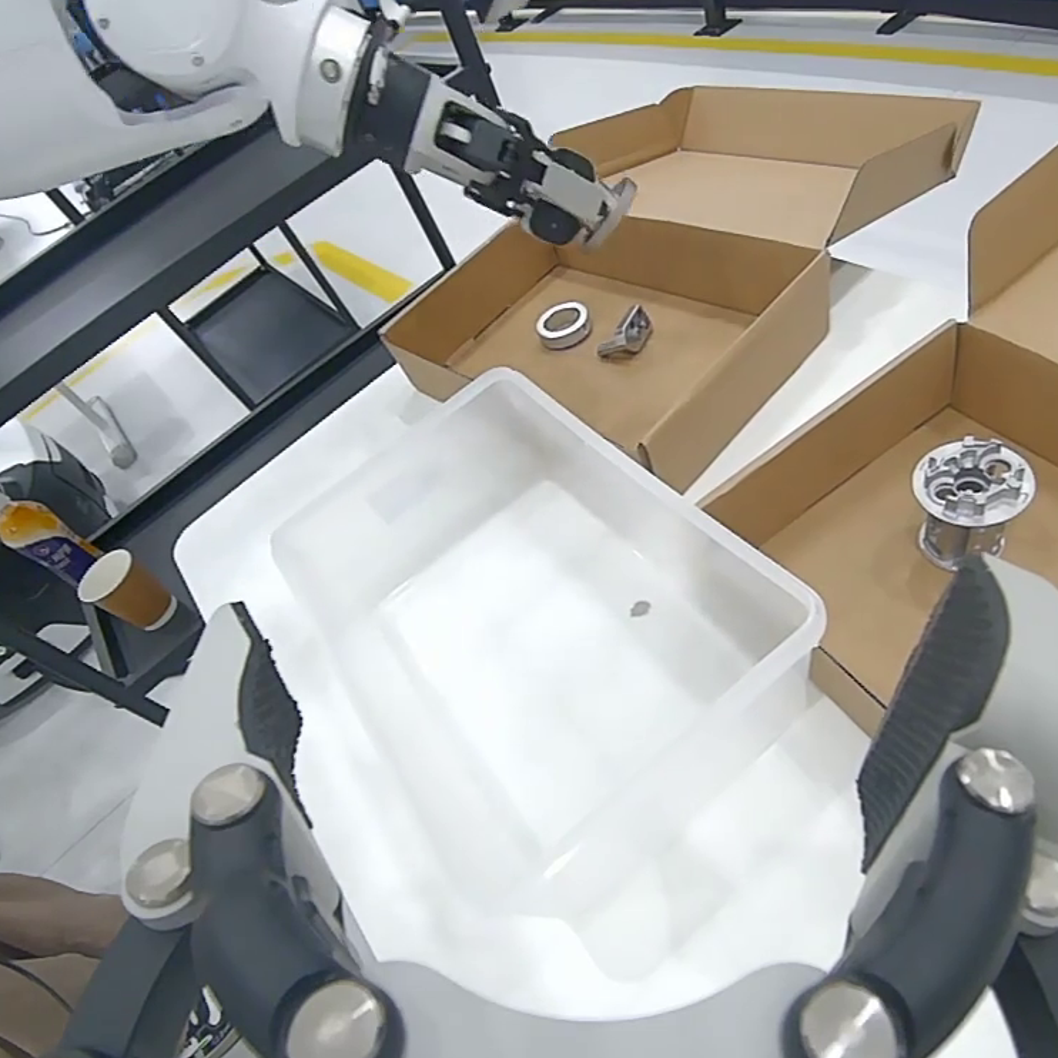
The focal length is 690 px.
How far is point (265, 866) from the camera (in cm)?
7.0
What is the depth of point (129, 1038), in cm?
6.5
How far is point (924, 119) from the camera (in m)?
0.575
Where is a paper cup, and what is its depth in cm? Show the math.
Pixel: (114, 583)
Endpoints: (94, 565), (159, 627)
Span in the image = sqrt((159 - 94)^2 + (627 - 565)^2) = 90 px
Actual span ≈ 11.3 cm
Distance = focal length * actual span / span in the image = 690 * 11.3 / 90 = 86.6 cm
